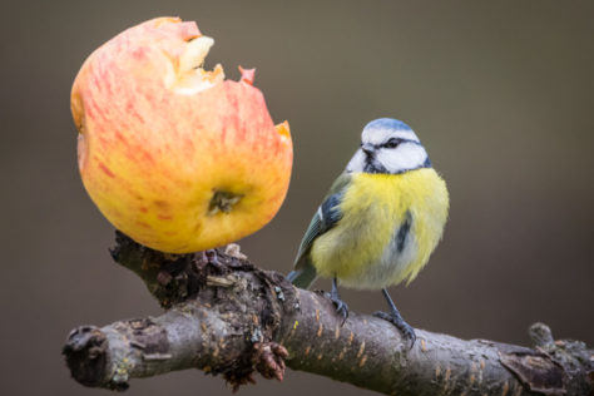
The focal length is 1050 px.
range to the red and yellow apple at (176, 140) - 33.2 centimeters.
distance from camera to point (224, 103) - 33.7 centimeters.
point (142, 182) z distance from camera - 33.3 centimeters.
